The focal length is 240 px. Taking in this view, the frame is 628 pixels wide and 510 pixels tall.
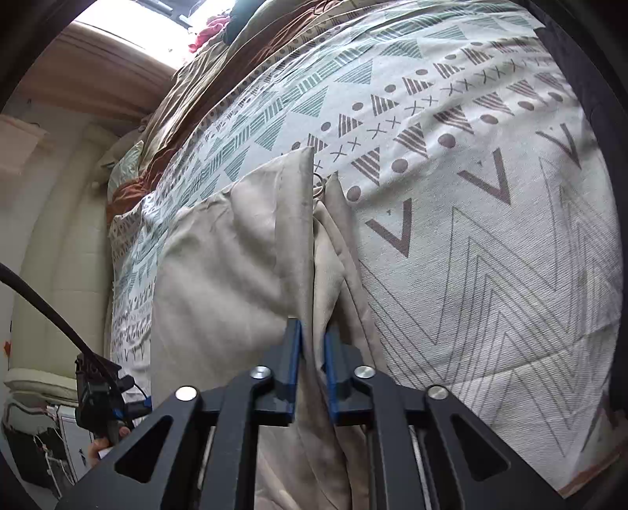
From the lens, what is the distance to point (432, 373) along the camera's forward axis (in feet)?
0.444

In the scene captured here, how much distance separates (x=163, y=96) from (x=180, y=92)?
0.277 m

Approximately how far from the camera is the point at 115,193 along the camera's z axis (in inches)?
40.68

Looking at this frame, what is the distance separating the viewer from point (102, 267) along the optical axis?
1.009 meters

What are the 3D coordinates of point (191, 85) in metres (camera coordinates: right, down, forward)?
(-0.656, -1.008, 1.008)

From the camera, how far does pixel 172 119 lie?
99.9cm

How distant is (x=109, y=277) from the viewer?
1.026 m

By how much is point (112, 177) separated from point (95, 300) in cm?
72.2

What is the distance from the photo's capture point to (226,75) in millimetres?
729

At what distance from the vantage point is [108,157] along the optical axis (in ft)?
3.689

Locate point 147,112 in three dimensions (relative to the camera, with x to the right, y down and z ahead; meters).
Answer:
(-1.117, -1.064, 1.212)

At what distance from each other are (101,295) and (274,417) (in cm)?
137.7

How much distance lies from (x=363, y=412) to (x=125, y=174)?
145.7 cm

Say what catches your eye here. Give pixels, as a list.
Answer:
- patterned bedspread (471, 196)
- beige garment (220, 267)

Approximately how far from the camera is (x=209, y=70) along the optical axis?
0.931 meters
